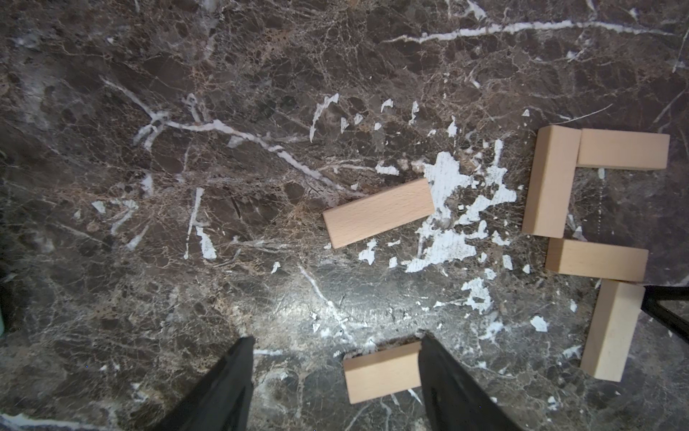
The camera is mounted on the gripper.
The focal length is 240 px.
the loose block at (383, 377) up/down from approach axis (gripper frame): Down by 12 cm.
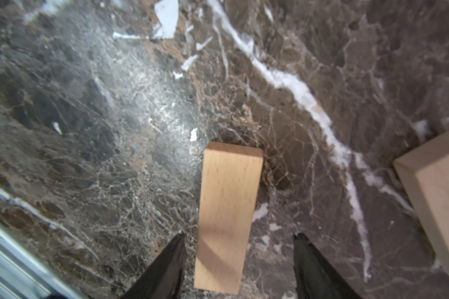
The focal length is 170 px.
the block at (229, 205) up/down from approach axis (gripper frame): Up by 2 cm.
